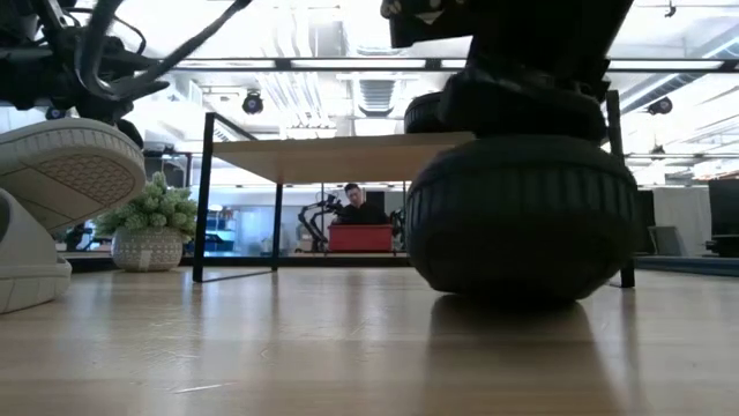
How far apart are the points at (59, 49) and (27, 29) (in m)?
0.110
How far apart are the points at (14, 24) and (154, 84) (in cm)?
16.1
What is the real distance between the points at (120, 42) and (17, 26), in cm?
8.8
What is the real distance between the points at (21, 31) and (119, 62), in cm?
13.8
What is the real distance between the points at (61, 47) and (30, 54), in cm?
5.0
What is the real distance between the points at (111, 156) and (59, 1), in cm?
15.2
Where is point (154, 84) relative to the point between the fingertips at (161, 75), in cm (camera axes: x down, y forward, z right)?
0.9, 0.0, -0.7
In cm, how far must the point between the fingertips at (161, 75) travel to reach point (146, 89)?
2.0
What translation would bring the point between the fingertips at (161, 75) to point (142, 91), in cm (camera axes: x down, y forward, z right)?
1.6, 0.0, -1.8
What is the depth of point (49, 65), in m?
0.353
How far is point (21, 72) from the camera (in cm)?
35.4
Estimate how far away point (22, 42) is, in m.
0.407
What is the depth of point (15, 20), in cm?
38.2
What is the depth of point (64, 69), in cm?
35.8
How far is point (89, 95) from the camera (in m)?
0.380
